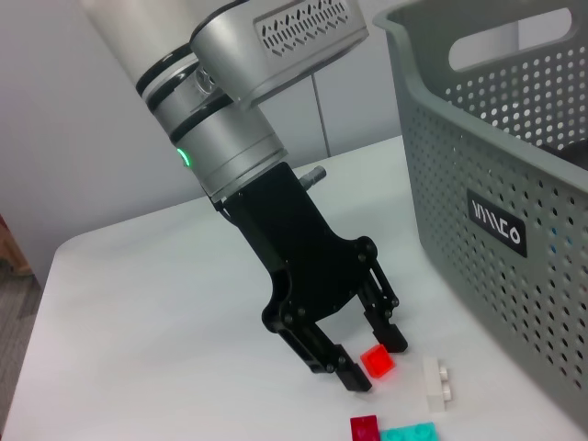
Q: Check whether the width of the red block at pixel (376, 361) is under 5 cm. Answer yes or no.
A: yes
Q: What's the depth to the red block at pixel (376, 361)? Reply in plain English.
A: In camera coordinates, the red block at pixel (376, 361) has a depth of 14.5 in.
